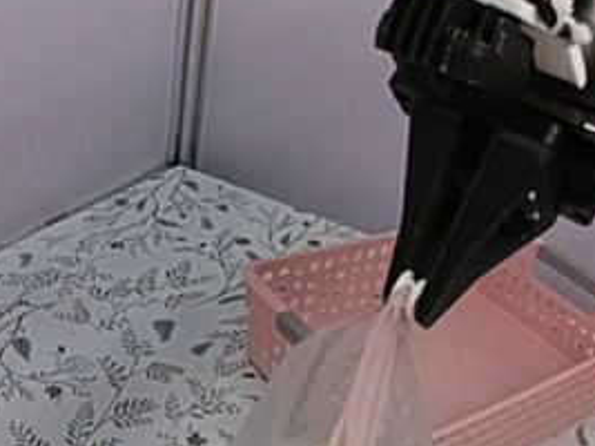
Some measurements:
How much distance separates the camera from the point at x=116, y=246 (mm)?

approx. 723 mm

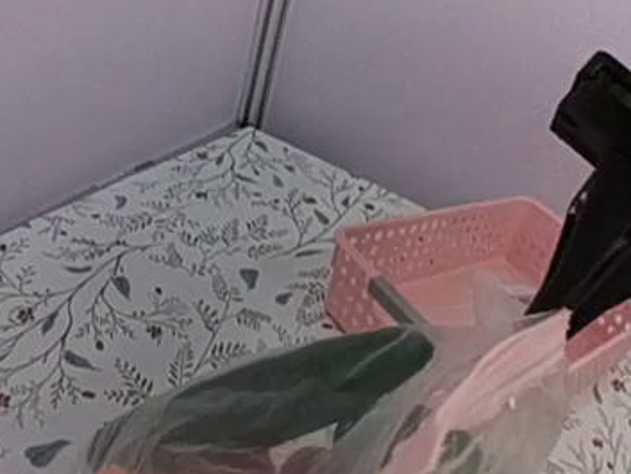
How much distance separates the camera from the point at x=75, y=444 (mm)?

approx. 367 mm

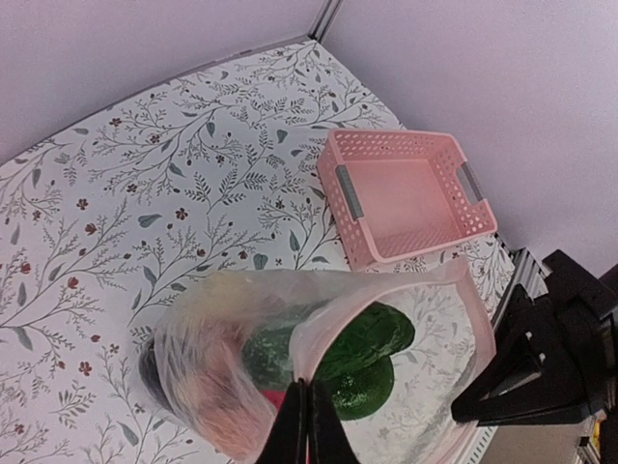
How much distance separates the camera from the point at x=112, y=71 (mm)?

approx. 406 mm

